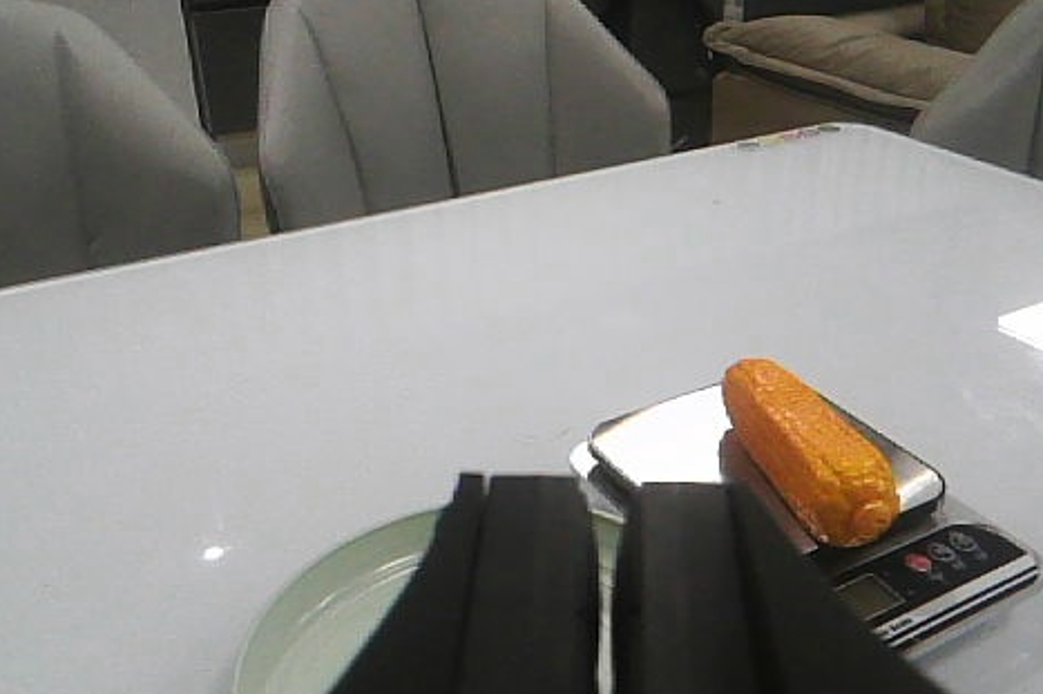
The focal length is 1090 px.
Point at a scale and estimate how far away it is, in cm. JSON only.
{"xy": [945, 570], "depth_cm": 49.7}
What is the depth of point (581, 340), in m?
0.749
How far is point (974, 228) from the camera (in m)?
0.931
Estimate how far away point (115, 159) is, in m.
1.059
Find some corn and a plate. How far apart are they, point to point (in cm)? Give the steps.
Corn: at (825, 469), depth ≈ 47.9 cm
Plate: at (324, 614), depth ≈ 47.8 cm
Offset in the image plane ≈ 22.7 cm
Depth offset = 47.9 − 47.8 = 0.1 cm
Total distance = √(offset in the image plane² + depth offset²) = √(22.7² + 0.1²) = 22.7 cm
